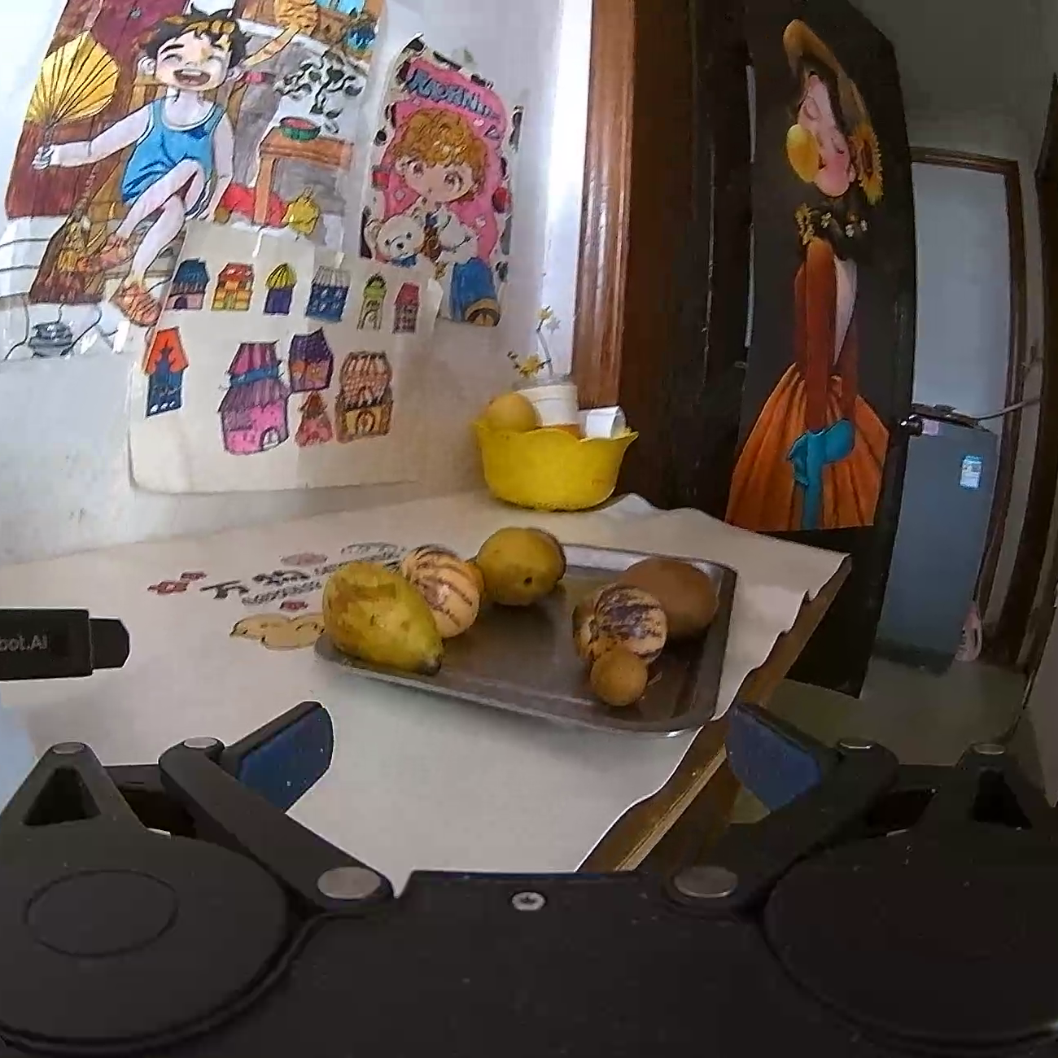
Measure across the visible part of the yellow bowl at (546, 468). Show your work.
True size ≈ 16.4 cm
Edge pixels: (483, 462), (617, 473)
Size in pixels = √((617 - 483)² + (473 - 462)²) = 134 px
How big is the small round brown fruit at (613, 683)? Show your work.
True size ≈ 2.7 cm
Edge pixels: (599, 698), (640, 657)
Size in pixels = √((640 - 599)² + (698 - 657)²) = 58 px
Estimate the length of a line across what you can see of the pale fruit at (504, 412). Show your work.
True size ≈ 5.9 cm
Edge pixels: (484, 412), (535, 412)
Size in pixels = 535 - 484 = 51 px
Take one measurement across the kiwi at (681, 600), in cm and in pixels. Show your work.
True size ≈ 5.4 cm
Edge pixels: (644, 560), (706, 627)
Size in pixels = √((706 - 644)² + (627 - 560)²) = 91 px
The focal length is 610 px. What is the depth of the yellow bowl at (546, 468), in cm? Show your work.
Distance = focal length · true size / size in pixels = 610 · 16.4 / 134 = 74.7 cm
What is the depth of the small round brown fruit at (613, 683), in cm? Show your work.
Distance = focal length · true size / size in pixels = 610 · 2.7 / 58 = 28.4 cm
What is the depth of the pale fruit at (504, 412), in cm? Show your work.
Distance = focal length · true size / size in pixels = 610 · 5.9 / 51 = 70.6 cm
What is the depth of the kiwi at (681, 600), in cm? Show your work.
Distance = focal length · true size / size in pixels = 610 · 5.4 / 91 = 36.2 cm
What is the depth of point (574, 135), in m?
0.75
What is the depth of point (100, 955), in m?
0.04
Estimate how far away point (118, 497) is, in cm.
45.5
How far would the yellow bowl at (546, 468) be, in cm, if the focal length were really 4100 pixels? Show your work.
Distance = focal length · true size / size in pixels = 4100 · 16.4 / 134 = 501.8 cm
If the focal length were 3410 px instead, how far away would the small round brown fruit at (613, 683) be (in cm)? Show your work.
Distance = focal length · true size / size in pixels = 3410 · 2.7 / 58 = 158.7 cm
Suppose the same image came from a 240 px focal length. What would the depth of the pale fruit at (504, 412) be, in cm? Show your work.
Distance = focal length · true size / size in pixels = 240 · 5.9 / 51 = 27.8 cm
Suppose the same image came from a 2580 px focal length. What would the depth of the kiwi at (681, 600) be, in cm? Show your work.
Distance = focal length · true size / size in pixels = 2580 · 5.4 / 91 = 153.1 cm
